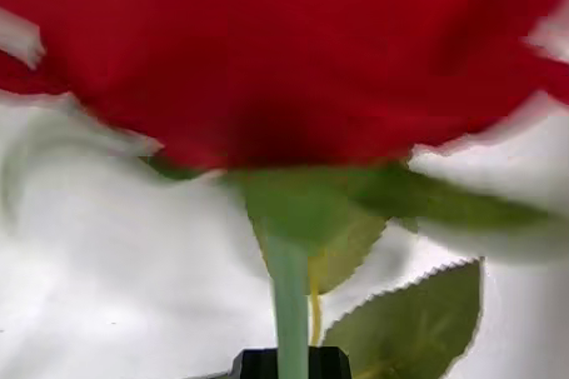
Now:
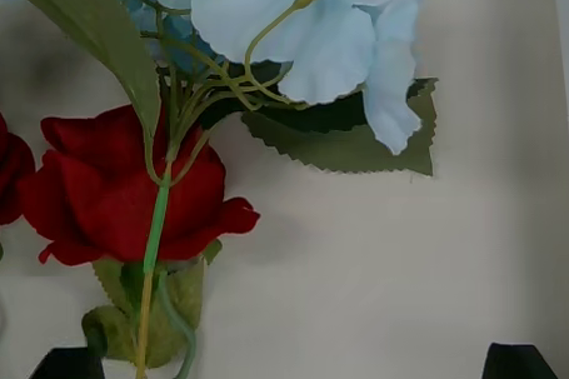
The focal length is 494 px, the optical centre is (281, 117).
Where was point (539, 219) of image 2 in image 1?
out of view
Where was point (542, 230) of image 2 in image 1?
out of view
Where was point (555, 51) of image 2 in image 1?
out of view
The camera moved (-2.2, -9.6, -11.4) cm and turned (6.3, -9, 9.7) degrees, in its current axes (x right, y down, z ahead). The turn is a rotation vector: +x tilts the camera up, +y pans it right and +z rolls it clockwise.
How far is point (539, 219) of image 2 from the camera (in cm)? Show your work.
In image 1: out of view, so can't triangulate
Depth ~ 21.6 cm
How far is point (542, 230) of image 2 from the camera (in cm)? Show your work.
In image 1: out of view, so can't triangulate
Depth ~ 21.6 cm
